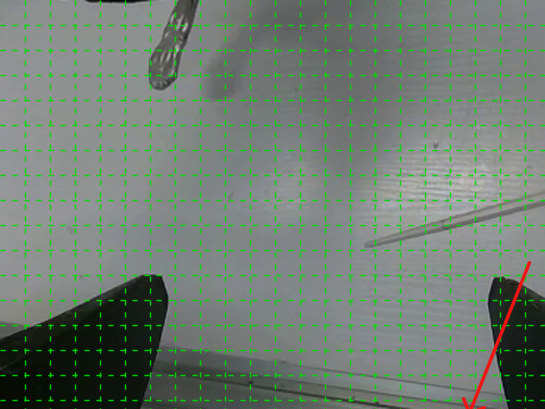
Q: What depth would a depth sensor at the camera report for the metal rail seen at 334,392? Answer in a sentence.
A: The metal rail seen at 334,392 lies at roughly 35.5 centimeters from the camera.
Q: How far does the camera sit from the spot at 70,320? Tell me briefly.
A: The camera depth at the spot at 70,320 is 11.3 centimeters.
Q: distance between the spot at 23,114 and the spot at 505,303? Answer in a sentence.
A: Measured in 3D, the distance from the spot at 23,114 to the spot at 505,303 is 48.6 centimeters.
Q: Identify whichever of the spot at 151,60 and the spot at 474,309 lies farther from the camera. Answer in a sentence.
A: For the spot at 151,60 versus the spot at 474,309, the deeper object is the spot at 151,60.
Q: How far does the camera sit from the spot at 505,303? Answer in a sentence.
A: From where the picture was taken, the spot at 505,303 is about 13.0 centimeters away.
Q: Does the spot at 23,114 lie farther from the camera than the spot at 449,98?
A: yes
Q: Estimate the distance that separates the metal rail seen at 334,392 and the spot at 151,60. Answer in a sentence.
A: Between the metal rail seen at 334,392 and the spot at 151,60, the distance is 24.2 centimeters.
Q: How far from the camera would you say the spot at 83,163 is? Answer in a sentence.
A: The spot at 83,163 lies at roughly 47.8 centimeters from the camera.
